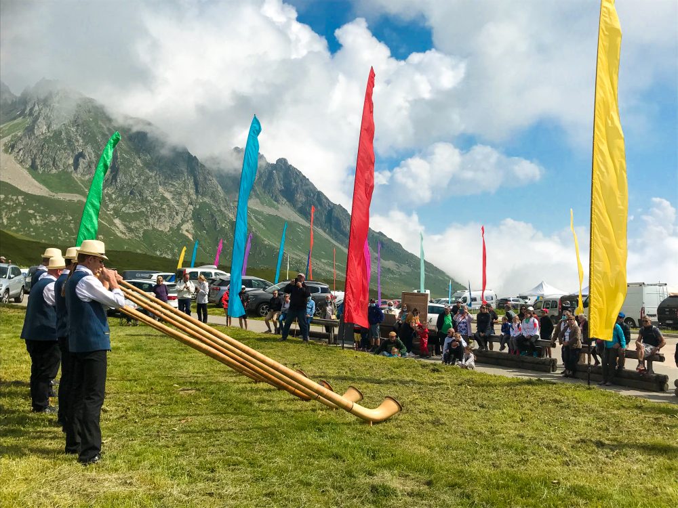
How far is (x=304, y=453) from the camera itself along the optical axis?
5.57 m

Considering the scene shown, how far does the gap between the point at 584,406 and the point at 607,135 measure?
5.20 m

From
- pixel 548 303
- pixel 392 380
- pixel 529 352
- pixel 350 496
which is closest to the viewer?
pixel 350 496

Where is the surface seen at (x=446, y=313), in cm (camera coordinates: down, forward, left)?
(183, 1683, -328)

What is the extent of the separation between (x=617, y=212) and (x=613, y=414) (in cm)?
399

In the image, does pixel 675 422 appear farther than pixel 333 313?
No

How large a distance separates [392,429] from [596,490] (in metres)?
2.52

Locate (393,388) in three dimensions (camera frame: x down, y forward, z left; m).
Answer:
(2.36, 9.66, -0.96)

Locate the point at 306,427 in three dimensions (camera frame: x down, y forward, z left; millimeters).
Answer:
(2070, 6559, 391)

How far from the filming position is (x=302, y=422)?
674 cm

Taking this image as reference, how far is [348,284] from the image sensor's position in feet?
47.4

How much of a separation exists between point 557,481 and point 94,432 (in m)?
4.29

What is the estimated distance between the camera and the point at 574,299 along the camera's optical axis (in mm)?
37625

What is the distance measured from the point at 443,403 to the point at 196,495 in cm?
486

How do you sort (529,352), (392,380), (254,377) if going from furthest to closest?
(529,352), (392,380), (254,377)

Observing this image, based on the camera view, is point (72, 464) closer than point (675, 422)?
Yes

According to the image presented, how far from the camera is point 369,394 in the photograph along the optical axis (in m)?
9.00

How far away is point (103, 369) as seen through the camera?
5.46 m

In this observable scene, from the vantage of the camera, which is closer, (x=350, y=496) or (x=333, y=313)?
(x=350, y=496)

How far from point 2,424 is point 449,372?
27.2ft

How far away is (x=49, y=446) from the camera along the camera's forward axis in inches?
223

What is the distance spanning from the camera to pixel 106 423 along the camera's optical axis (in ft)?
21.5

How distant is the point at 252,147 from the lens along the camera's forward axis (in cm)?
1777
